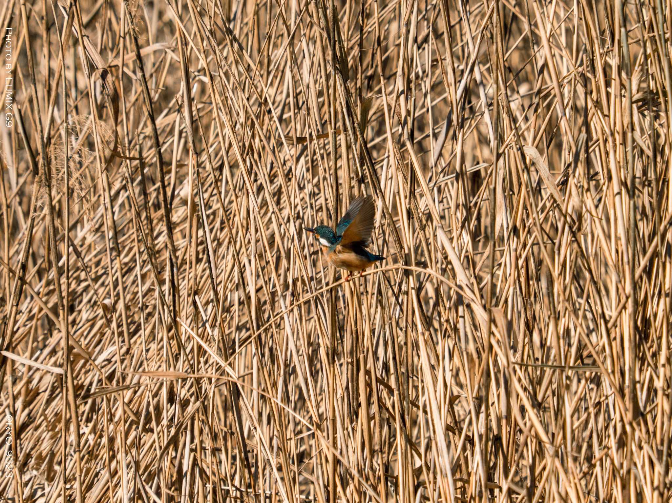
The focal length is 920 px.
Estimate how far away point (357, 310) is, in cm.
170.9
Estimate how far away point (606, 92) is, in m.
1.553
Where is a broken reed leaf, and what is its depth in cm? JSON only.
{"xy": [543, 171], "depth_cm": 154.0}
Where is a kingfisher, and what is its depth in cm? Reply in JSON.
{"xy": [350, 238], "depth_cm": 171.4}
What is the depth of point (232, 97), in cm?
175.4
